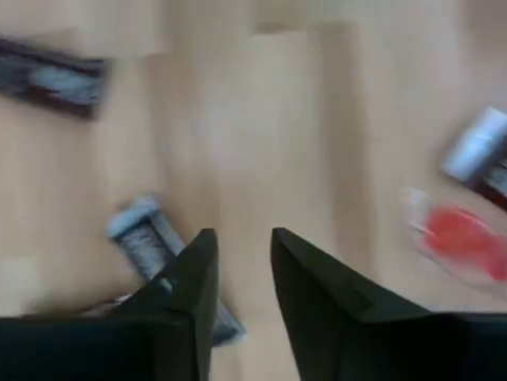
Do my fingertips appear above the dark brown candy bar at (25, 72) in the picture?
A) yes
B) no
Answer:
B
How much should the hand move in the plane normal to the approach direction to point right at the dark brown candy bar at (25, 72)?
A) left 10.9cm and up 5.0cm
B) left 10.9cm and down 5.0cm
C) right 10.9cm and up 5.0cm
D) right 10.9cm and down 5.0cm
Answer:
A
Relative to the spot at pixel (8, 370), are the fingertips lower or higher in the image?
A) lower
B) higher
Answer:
B
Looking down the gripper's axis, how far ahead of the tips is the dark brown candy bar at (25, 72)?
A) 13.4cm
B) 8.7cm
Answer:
B
